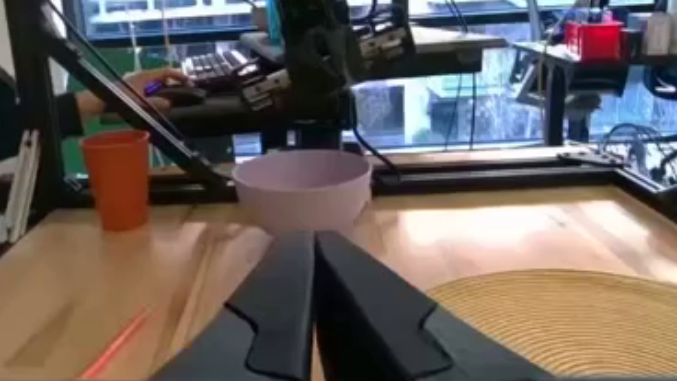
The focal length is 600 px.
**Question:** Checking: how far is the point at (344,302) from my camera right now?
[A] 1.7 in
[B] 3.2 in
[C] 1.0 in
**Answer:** [B]

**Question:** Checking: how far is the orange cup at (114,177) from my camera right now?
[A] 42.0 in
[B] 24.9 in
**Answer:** [B]

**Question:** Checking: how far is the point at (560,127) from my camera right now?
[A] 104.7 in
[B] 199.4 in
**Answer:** [A]

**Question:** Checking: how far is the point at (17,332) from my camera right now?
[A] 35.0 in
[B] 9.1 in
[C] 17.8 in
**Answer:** [C]

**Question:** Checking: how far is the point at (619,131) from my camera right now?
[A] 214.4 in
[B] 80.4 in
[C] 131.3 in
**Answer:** [C]

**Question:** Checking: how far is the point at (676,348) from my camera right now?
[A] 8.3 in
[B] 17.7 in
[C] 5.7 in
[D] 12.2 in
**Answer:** [B]

